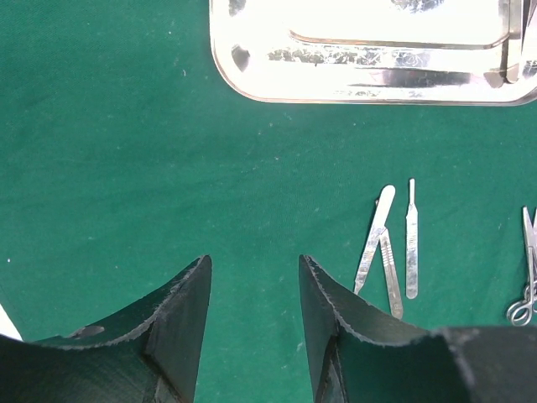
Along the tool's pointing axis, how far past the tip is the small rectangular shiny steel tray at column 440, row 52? 142 millimeters
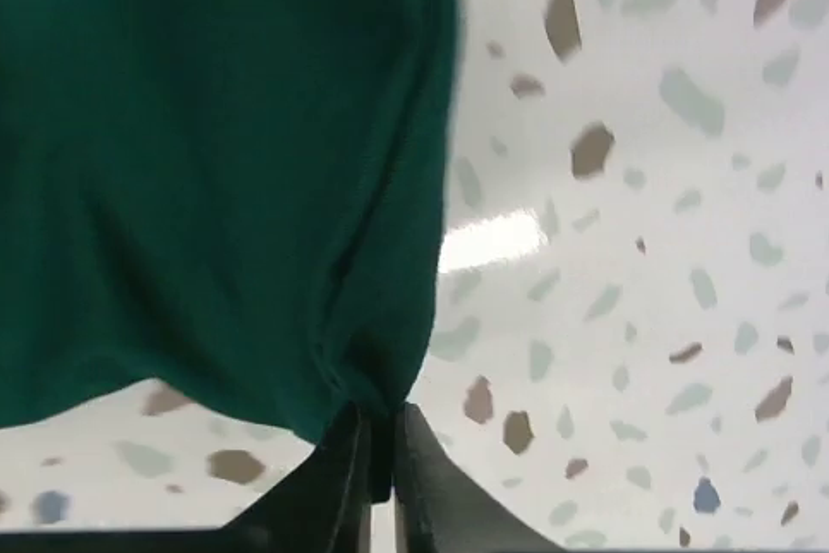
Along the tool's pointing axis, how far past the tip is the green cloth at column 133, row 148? 91 millimeters
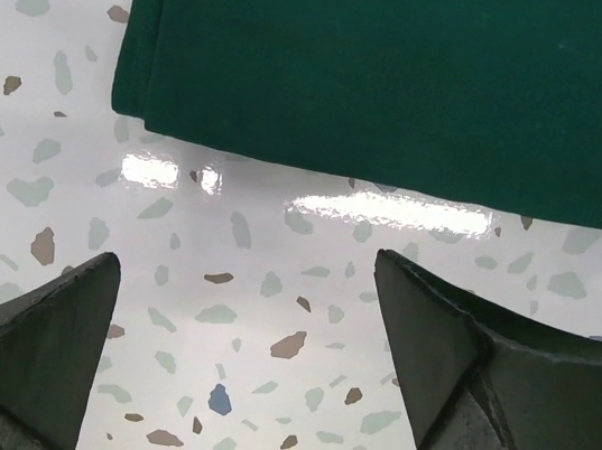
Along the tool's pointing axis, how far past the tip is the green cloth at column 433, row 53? 81 millimeters
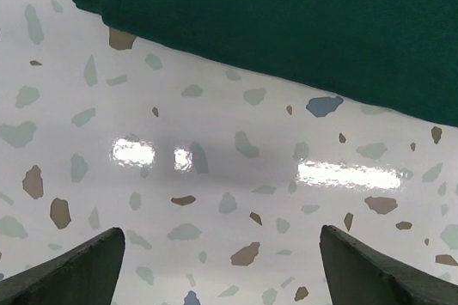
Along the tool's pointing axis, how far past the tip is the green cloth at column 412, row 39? 83 millimeters
